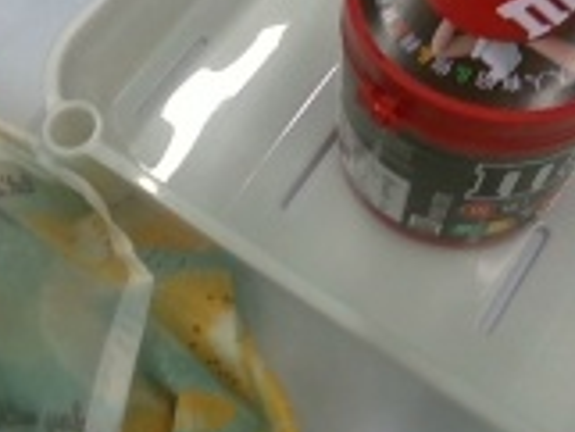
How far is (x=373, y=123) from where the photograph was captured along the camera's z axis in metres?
0.169

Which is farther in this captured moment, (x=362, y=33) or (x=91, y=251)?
(x=91, y=251)

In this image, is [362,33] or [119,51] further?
[119,51]

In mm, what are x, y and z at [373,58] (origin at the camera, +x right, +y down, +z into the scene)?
(17, -32, 155)

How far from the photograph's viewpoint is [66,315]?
162mm

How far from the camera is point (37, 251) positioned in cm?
17.1

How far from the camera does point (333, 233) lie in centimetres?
22.4

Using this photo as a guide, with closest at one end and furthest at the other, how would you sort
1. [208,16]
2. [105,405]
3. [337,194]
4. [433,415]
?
[105,405]
[433,415]
[337,194]
[208,16]

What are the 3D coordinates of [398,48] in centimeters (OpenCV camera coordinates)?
(2.2, -3.4, 15.4)

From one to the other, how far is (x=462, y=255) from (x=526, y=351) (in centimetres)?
3.0

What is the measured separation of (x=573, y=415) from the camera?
202mm

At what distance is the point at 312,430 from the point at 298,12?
0.133 metres

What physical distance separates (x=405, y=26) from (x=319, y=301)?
6.4 cm

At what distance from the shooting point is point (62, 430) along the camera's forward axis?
0.500ft

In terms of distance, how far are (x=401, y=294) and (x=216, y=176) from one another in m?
0.065

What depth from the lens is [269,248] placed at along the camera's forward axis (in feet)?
0.734

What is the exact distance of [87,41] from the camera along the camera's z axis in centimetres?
22.0

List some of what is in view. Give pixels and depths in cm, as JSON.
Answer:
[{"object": "tub", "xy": [494, 55], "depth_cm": 15.1}]
